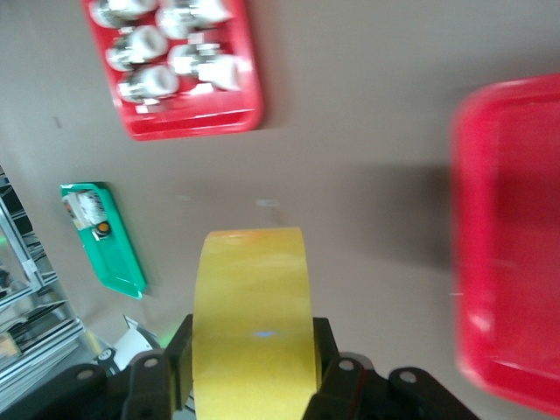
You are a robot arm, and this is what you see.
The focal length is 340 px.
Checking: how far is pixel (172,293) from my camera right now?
Close to 848 millimetres.
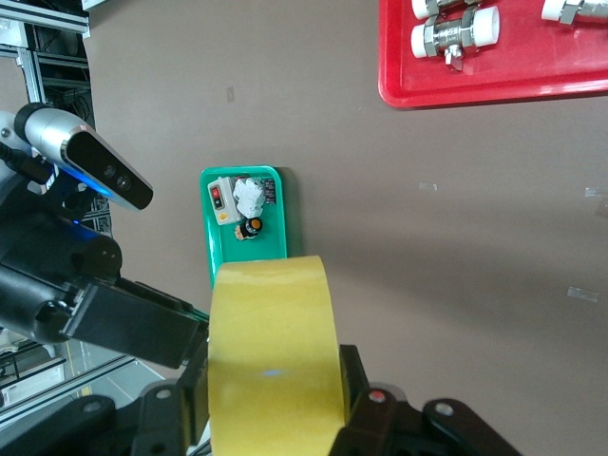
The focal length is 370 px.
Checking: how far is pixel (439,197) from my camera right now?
Close to 562 millimetres.
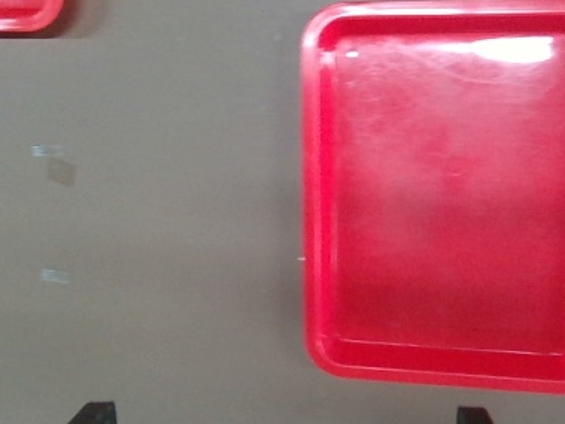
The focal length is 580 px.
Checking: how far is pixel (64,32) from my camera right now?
Close to 573 millimetres.
